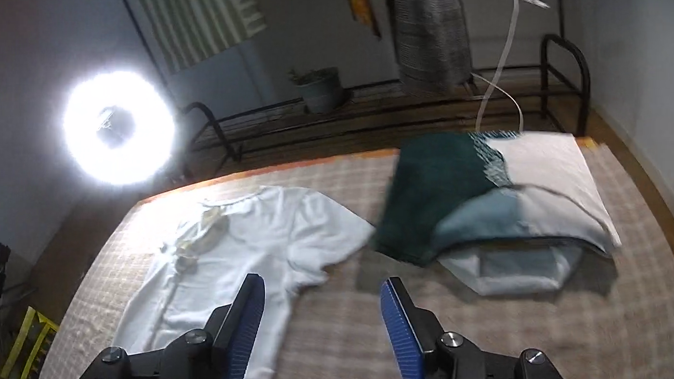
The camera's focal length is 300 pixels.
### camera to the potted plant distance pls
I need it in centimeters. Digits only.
87.0

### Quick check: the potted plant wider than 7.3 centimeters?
Yes.

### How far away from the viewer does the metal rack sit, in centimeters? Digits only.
80.7

